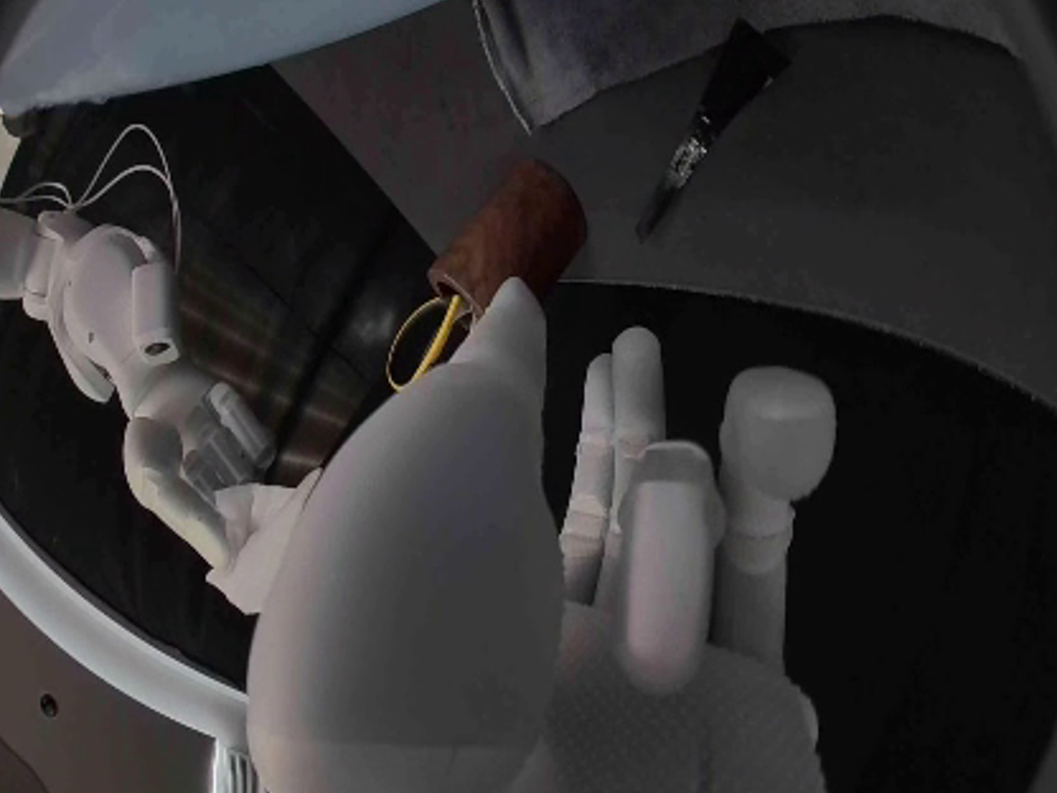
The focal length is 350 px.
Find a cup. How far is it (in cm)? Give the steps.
Location: (514, 235)
Edge pixels: (476, 215), (556, 281)
Apparent span = √((556 - 476)² + (281 - 215)²) = 104 px
Real span ≈ 8.1 cm
Depth = focal length · real span / apparent span = 350 · 8.1 / 104 = 27.3 cm
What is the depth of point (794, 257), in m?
0.17
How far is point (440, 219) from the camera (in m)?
0.50
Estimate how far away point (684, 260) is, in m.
0.24
